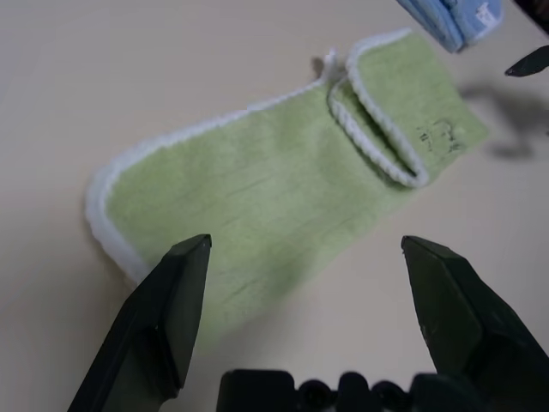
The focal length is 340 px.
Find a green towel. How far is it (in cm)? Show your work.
Position in the image: (271, 178)
Opposite edges: (241, 111), (338, 252)
Size in the image = √((338 - 241)² + (252 - 111)²) = 171 px
Actual size ≈ 12.2 cm
Distance = focal length · actual size / size in the image = 340 · 12.2 / 171 = 24.3 cm
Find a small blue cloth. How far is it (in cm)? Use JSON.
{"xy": [458, 23], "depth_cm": 41.1}
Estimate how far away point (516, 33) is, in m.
0.547
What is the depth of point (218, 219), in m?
0.207
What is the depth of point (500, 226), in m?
0.313
